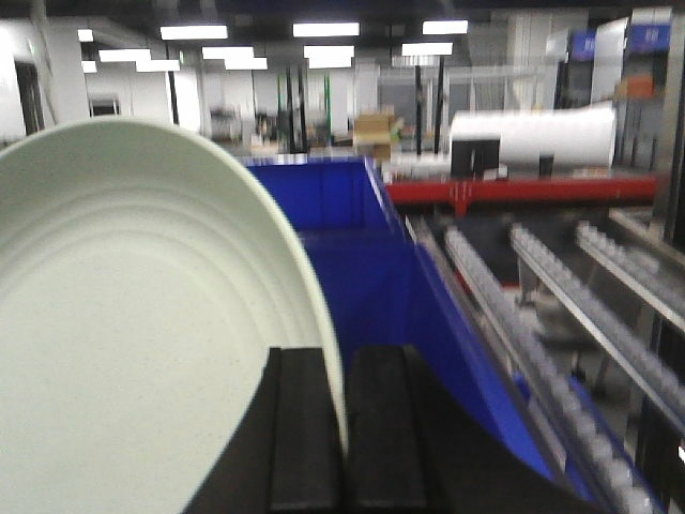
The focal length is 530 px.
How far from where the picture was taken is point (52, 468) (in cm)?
19.0

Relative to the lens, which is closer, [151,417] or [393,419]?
[393,419]

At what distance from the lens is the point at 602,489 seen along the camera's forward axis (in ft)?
1.811

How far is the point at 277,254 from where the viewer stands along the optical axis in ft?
0.521

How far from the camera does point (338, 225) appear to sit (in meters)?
1.117

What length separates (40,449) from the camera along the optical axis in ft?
0.632

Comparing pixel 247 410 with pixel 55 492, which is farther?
pixel 55 492

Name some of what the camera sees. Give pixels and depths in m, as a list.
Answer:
- green plate [130,333]: 0.191 m
- blue bin [369,273]: 0.702 m

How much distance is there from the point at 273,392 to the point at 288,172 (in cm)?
101.6

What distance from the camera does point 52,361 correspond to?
198 mm

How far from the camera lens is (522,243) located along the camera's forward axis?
1.176 meters

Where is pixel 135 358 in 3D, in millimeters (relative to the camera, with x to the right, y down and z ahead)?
(-73, 42, 189)

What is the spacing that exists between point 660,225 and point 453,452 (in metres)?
1.193

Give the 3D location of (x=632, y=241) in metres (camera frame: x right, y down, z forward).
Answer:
(0.630, 0.005, 1.168)

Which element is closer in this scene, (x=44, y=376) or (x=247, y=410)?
(x=247, y=410)

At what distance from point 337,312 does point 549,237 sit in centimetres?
74.7

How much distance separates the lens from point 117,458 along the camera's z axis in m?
0.185

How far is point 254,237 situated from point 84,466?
10.4cm
